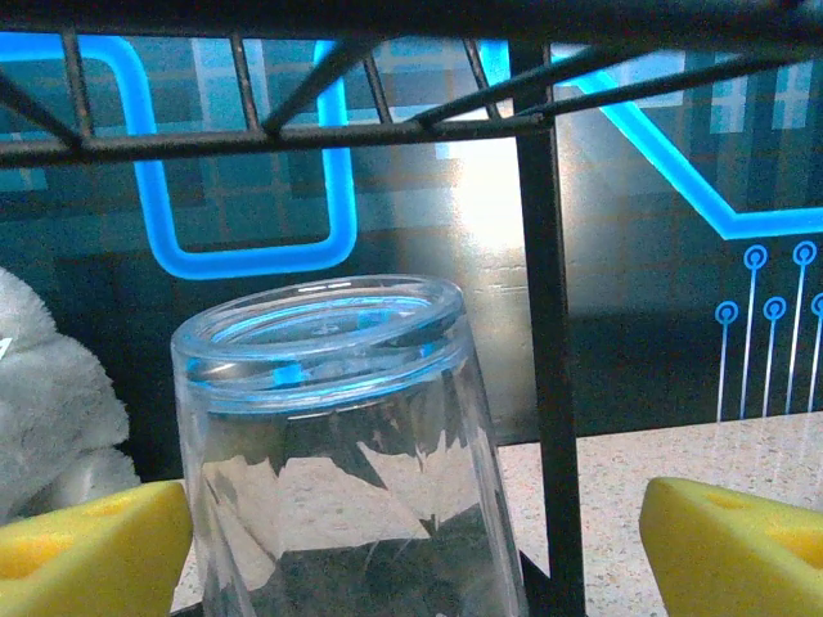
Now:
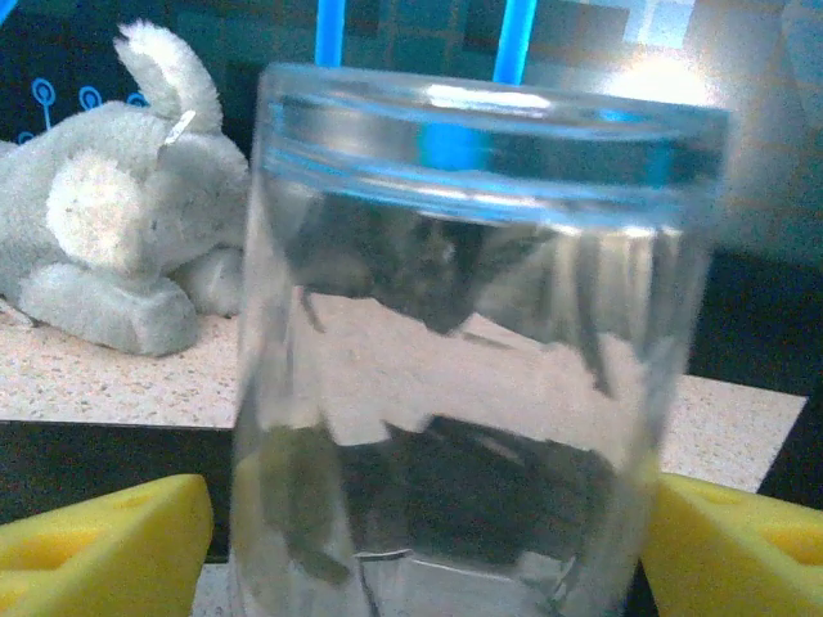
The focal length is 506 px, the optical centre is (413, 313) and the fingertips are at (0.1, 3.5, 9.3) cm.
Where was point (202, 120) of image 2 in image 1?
[27, 335]
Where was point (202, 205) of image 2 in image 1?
[47, 425]
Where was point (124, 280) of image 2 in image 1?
out of view
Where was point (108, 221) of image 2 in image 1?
out of view
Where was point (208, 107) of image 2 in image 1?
[33, 320]
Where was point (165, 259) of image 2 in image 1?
[10, 499]
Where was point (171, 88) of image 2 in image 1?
out of view
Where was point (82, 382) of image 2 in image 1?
out of view
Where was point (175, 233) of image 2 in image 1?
[17, 468]
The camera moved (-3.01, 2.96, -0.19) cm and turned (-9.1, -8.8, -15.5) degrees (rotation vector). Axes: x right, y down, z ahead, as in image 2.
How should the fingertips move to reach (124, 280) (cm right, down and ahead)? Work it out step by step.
Same point in image 1: out of view, so can't triangulate
Depth ≈ 26.7 cm
Right of the camera ≈ -15.5 cm
Down from the camera ≈ -1.8 cm
Offset = (right, down, depth) - fingertips = (-15.5, -1.8, 26.7) - (0.1, 3.5, 9.3) = (-15.6, -5.3, 17.4) cm
Between the fingers? no
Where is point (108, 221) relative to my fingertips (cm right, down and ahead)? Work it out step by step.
Same point in image 1: out of view, so can't triangulate
Depth ≈ 25.3 cm
Right of the camera ≈ -15.4 cm
Down from the camera ≈ -4.7 cm
Offset = (right, down, depth) - fingertips = (-15.4, -4.7, 25.3) - (0.1, 3.5, 9.3) = (-15.5, -8.2, 16.0) cm
Between the fingers? no
